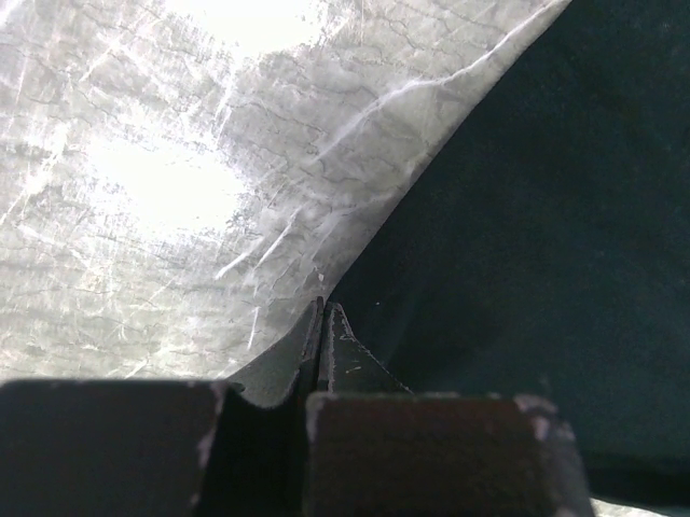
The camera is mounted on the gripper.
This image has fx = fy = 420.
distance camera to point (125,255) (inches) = 6.0
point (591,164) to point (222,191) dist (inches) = 5.4
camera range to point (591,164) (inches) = 6.2
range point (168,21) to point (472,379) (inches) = 7.0
